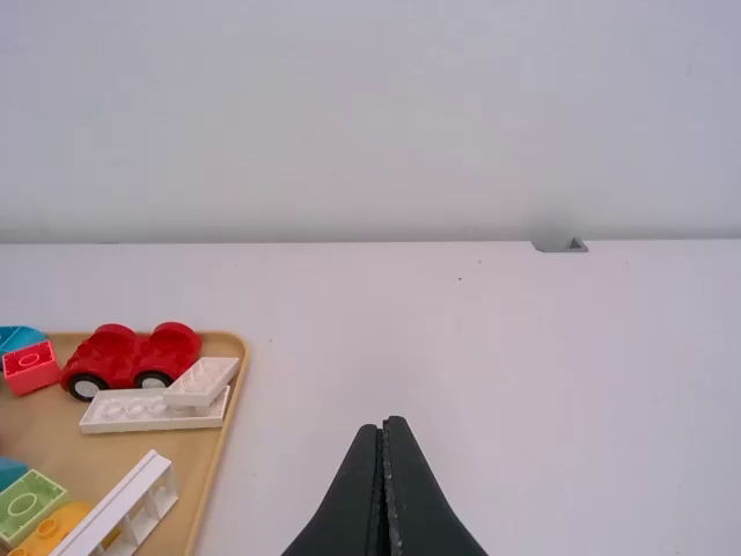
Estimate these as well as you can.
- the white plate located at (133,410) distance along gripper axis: 0.173 meters
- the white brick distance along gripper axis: 0.197 meters
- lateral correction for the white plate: left 0.174 meters
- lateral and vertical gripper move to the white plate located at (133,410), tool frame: left 0.174 meters, then down 0.147 meters
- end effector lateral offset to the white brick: left 0.132 meters
